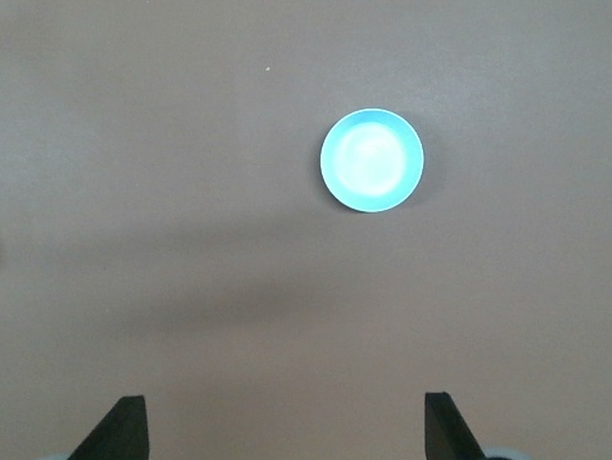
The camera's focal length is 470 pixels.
> What depth would a depth sensor at the camera report for the spot at 277,291 (cm)? Answer in a sentence.
It's about 63.0 centimeters away.
> Please compute the straight-line distance between the spot at 571,137 and the blue bowl at 372,160. Use cm. Answer in a sentence.
That's roughly 24.7 centimeters.
> Need to know the nearer one: the spot at 14,367 or the spot at 571,137. Tell me briefly.
the spot at 571,137
> What's the z-distance of the spot at 589,148 from the camera (cm)? Tell me briefly.
57.2 centimeters or so.
> What's the distance to the blue bowl at 372,160 from the camera position (cm)? Tell me briefly.
58.7 centimeters.
